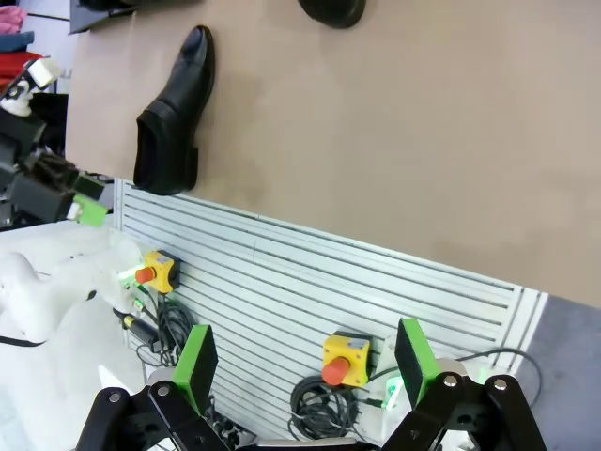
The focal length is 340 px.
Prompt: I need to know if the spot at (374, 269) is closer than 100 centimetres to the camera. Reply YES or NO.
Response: YES

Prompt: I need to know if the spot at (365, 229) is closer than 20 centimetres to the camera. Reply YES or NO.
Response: NO

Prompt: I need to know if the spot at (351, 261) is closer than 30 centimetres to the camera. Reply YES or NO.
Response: NO

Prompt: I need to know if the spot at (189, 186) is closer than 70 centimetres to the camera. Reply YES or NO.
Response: YES

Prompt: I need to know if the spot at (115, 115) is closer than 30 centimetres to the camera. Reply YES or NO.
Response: NO

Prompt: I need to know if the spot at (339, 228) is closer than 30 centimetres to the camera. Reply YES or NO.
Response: NO

